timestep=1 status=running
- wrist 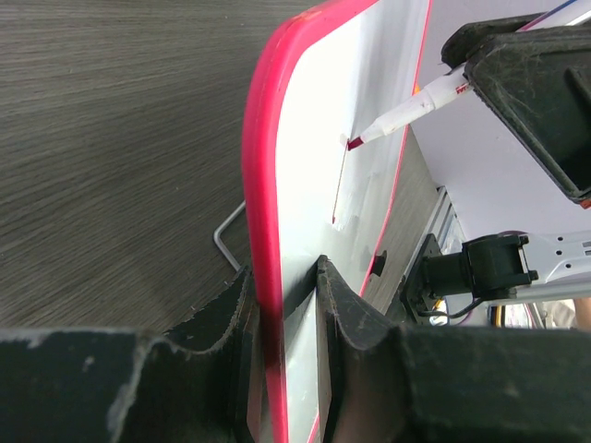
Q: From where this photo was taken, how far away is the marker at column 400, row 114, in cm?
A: 14.1 cm
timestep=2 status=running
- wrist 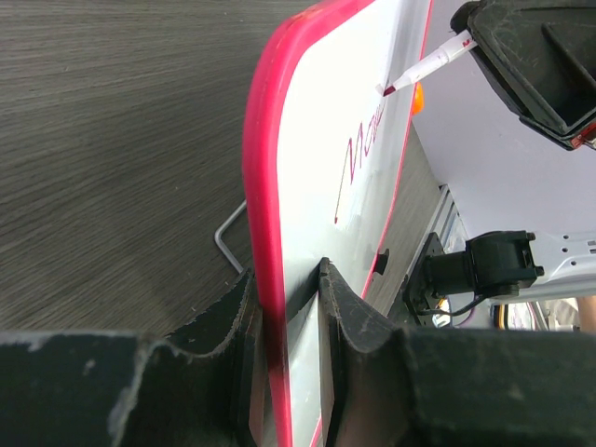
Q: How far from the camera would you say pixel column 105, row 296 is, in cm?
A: 20.4 cm
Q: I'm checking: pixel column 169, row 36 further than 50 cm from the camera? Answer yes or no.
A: No
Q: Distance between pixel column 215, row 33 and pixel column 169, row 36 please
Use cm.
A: 5.8 cm
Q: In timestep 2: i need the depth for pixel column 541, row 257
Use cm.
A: 46.1 cm
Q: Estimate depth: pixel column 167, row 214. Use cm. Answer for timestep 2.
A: 24.7 cm
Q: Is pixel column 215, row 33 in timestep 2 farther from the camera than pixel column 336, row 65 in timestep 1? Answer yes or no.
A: Yes
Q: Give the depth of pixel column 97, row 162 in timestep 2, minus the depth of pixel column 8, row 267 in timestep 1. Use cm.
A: 4.4 cm
